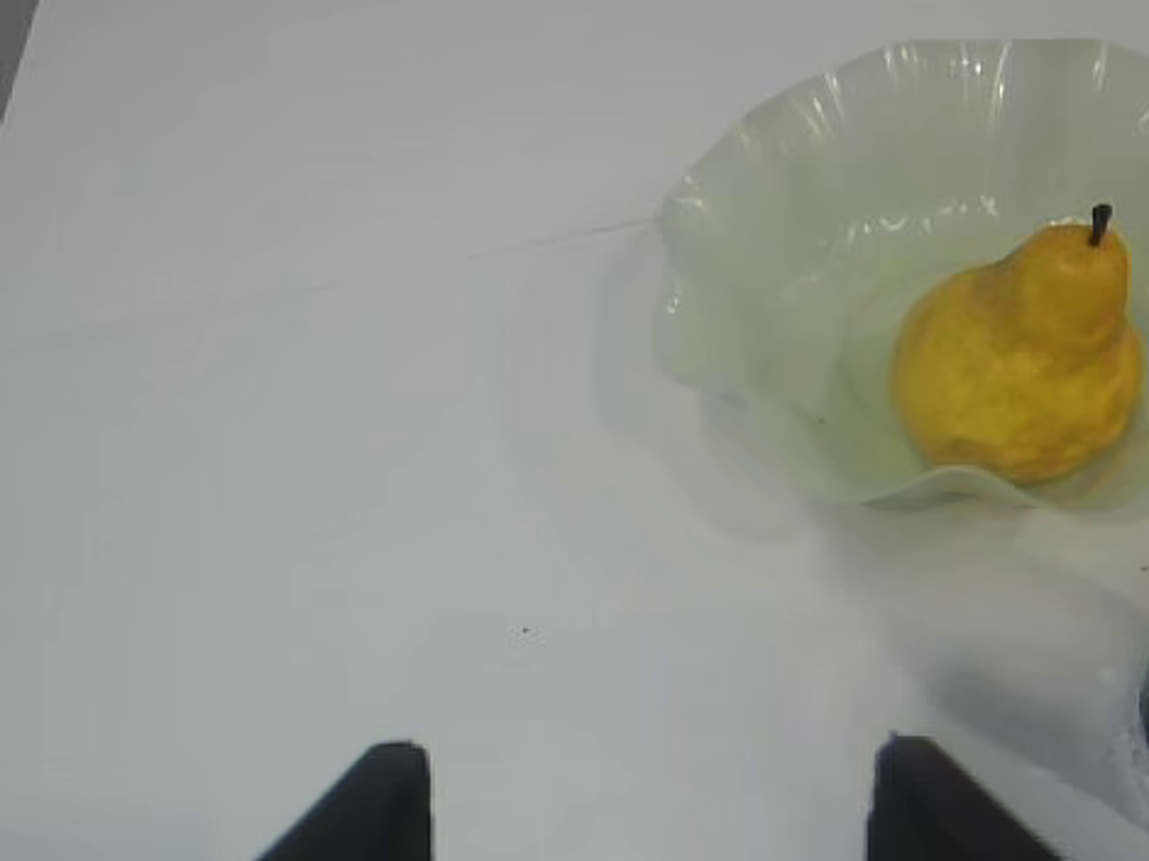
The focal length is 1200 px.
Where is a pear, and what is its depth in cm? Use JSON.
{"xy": [1018, 355], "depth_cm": 34.7}
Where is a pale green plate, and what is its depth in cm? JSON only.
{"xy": [771, 233], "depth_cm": 44.7}
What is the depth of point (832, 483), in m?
0.367
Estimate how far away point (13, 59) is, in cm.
101.9
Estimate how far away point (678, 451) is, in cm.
42.5
